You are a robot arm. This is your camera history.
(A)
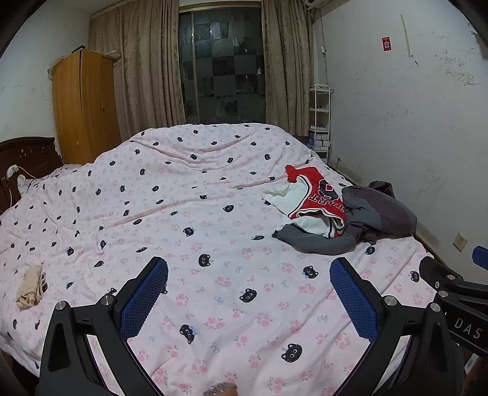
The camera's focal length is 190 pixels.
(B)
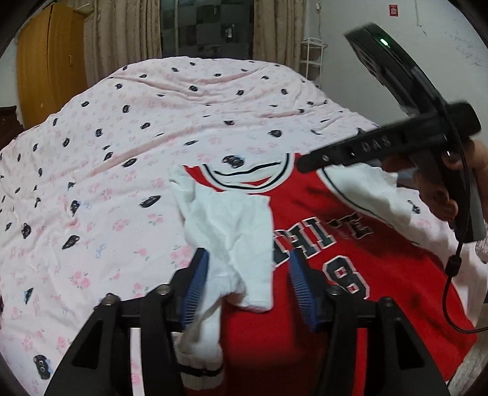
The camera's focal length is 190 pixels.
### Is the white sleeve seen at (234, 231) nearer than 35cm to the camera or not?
yes

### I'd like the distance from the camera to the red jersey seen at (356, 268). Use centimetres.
14.3cm

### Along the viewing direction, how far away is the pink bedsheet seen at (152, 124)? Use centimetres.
51.4cm

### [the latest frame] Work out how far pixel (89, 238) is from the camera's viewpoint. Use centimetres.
18.2cm

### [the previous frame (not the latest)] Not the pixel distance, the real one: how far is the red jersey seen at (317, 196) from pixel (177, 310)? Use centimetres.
46.6cm

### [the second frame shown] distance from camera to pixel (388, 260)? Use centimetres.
14.2cm

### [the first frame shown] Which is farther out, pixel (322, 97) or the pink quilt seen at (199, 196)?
pixel (322, 97)

